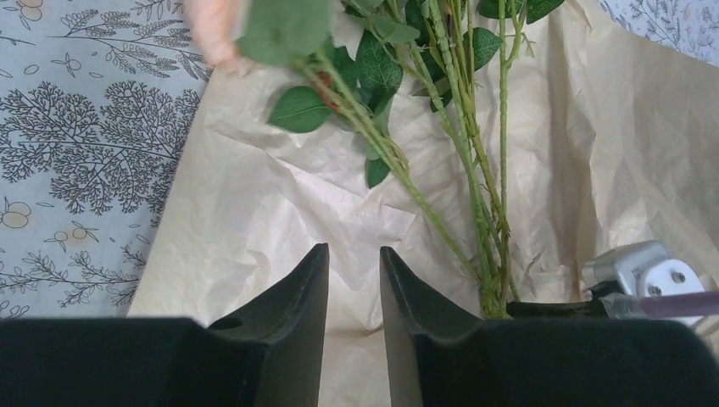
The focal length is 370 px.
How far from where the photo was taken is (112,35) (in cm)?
20.7

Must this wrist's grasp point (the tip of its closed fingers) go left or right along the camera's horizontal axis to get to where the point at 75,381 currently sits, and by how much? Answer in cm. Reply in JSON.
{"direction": "left", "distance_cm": 2.1}

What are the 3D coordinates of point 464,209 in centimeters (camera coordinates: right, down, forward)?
(9.0, 0.2, 32.0)

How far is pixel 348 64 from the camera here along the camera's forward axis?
0.856 ft

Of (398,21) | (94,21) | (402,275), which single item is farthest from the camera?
(398,21)

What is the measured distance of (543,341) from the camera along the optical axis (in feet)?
0.11

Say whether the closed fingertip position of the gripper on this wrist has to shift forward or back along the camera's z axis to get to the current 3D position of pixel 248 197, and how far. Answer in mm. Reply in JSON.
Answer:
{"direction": "forward", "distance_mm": 96}

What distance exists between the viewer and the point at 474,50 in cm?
27.2

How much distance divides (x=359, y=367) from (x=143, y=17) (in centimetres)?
27.8

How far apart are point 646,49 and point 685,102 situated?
0.188ft

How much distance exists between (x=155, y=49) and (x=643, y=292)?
299 mm

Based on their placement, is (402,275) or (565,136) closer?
(402,275)

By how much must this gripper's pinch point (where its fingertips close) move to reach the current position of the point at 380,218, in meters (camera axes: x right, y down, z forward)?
(0.017, -0.010, 0.133)

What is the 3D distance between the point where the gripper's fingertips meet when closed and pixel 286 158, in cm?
12.7

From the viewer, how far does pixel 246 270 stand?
9.60 inches

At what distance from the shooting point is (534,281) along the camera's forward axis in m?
0.36

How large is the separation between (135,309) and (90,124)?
0.11 m

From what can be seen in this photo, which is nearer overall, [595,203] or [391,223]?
[391,223]

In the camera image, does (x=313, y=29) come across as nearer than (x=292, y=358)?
No

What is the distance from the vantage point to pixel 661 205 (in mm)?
293

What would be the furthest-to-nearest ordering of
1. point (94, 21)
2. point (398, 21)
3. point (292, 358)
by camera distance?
point (398, 21)
point (94, 21)
point (292, 358)

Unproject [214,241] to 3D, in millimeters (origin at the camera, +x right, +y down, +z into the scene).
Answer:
(-96, 22, 239)

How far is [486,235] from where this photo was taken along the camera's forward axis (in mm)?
322

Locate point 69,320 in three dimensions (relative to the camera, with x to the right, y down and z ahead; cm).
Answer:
(-2.7, 1.0, 3.3)

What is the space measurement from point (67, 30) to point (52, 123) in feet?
0.17

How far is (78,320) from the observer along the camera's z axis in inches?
1.31

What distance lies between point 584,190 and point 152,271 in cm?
34.6
